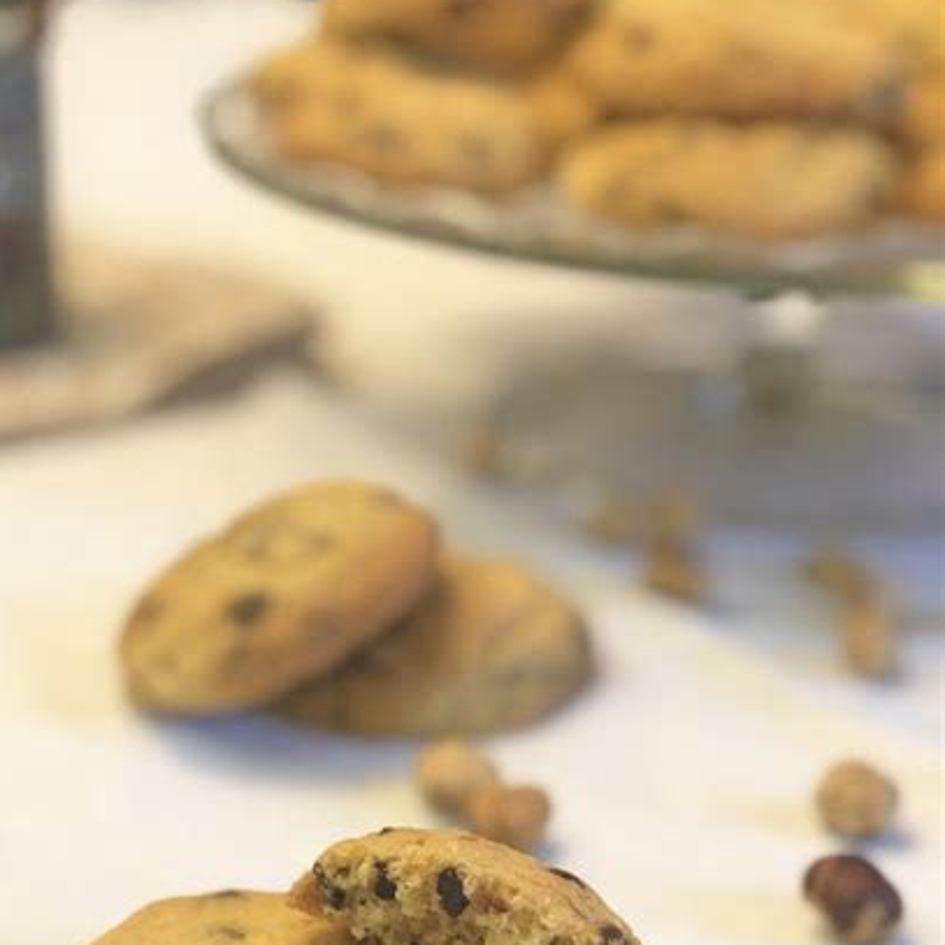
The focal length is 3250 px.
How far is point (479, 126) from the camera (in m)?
0.67
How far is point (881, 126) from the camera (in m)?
0.66
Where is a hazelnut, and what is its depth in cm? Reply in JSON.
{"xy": [853, 899], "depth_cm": 51.5}
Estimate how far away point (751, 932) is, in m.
0.52
